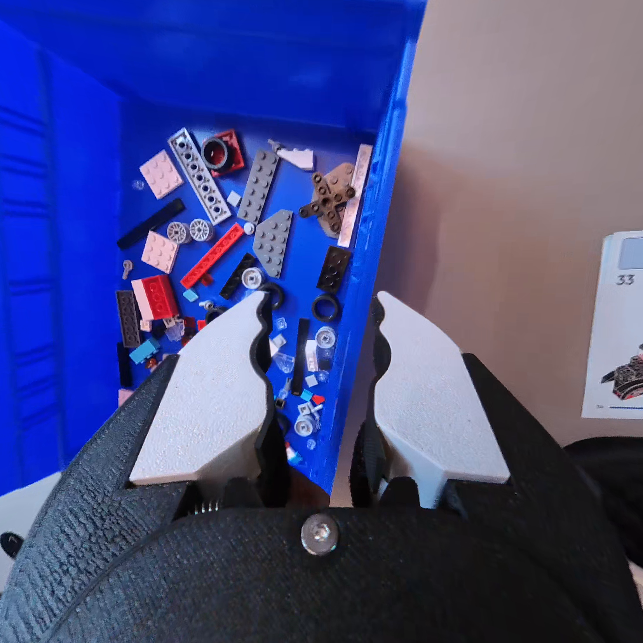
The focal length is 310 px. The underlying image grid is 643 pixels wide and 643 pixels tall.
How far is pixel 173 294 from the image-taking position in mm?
245

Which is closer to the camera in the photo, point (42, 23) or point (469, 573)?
point (469, 573)

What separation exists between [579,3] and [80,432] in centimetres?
42.8

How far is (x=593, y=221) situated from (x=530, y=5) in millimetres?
129

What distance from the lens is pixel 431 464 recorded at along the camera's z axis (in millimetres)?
63

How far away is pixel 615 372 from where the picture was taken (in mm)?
211

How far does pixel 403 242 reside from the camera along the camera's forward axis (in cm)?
21.5

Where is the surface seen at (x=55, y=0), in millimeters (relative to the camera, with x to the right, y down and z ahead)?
(-112, -135, 131)

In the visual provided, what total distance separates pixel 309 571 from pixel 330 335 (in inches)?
7.30

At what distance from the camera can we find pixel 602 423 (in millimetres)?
221

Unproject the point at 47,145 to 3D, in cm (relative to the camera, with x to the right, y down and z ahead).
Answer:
(-16.0, -10.3, 18.3)

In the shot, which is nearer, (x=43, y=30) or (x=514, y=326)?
(x=43, y=30)

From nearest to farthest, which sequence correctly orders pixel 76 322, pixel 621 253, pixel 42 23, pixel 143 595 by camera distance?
pixel 143 595
pixel 42 23
pixel 621 253
pixel 76 322

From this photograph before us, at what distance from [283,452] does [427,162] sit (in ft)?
0.757

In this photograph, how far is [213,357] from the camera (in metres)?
0.091

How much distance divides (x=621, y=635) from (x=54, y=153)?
28.6 cm

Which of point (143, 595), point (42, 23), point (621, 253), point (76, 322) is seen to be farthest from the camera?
point (76, 322)

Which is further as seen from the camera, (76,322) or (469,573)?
(76,322)

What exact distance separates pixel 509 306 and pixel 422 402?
17.4 cm

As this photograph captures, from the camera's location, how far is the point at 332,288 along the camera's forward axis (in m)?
0.222

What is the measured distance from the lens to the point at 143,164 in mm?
227

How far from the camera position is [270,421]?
0.073m

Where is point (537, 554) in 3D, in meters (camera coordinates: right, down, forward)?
(0.035, 0.037, 0.050)
